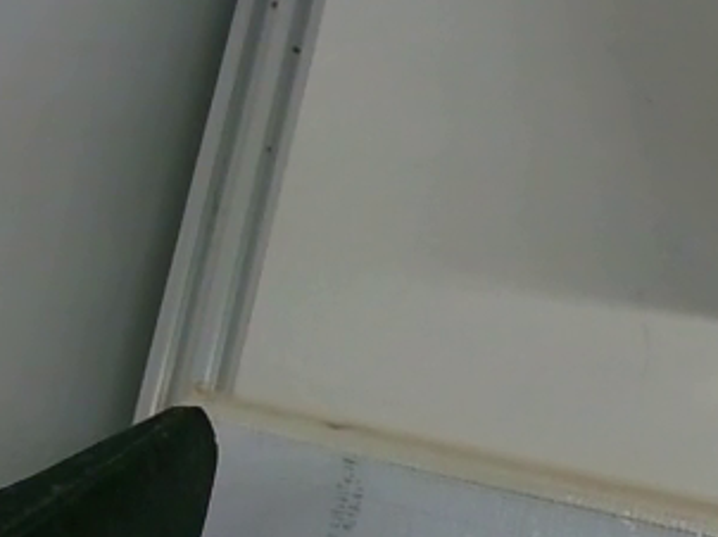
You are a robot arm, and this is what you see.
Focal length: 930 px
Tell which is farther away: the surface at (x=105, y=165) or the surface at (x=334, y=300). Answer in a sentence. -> The surface at (x=105, y=165) is farther.
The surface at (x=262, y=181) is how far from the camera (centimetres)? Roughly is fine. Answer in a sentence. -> I'd say 48 cm.
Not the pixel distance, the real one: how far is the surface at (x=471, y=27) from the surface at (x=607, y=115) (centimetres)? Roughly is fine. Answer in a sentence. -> It comes to 8 cm.
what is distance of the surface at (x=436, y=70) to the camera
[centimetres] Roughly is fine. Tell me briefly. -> About 45 cm from the camera.
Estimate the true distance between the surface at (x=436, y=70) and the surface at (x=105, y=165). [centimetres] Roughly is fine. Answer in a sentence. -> They're about 18 cm apart.
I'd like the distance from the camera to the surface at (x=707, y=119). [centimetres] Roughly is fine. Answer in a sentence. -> It's roughly 41 cm from the lens.
